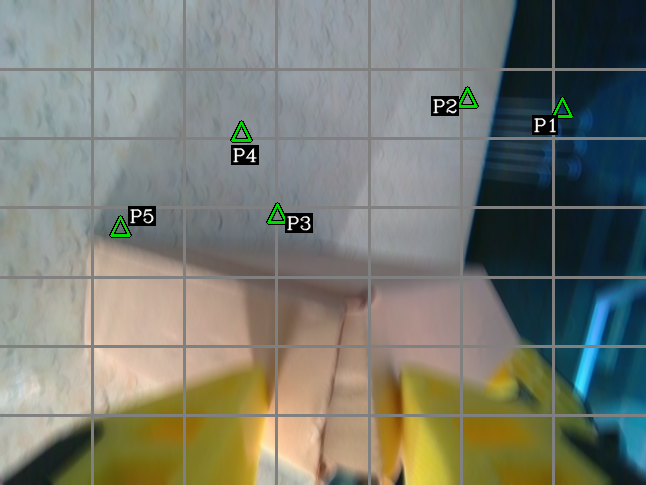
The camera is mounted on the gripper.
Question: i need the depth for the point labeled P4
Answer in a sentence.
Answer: The camera is separated from the point labeled P4 by 7.2 inches.

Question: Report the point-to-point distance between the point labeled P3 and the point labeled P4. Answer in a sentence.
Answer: The segment joining the point labeled P3 and the point labeled P4 has a length of 2.0 inches.

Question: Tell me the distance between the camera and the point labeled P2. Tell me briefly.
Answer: The point labeled P2 sits 19.4 inches from the camera.

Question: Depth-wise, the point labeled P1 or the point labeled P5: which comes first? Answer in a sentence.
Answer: In this photo, of the point labeled P1 and the point labeled P5, the one closer to the camera is the point labeled P5.

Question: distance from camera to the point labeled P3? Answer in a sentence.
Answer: The point labeled P3 is at a depth of 8.5 inches.

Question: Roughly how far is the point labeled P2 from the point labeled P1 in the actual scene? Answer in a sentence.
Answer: The straight-line distance between the point labeled P2 and the point labeled P1 is 9.7 inches.

